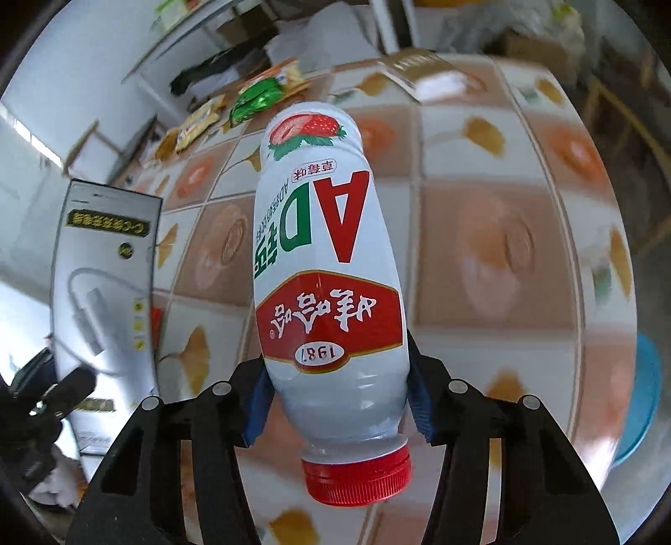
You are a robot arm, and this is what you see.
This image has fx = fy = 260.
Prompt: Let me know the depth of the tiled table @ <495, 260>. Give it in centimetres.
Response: 13.3 cm

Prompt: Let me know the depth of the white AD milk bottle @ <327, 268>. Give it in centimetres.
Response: 8.9 cm

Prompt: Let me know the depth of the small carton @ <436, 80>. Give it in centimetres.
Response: 17.6 cm

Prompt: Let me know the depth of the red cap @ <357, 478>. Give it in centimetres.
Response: 6.8 cm

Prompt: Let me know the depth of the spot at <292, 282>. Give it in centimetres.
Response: 9.1 cm

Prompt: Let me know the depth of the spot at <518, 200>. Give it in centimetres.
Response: 14.0 cm

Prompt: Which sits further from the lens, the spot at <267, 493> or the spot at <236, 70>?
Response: the spot at <236, 70>

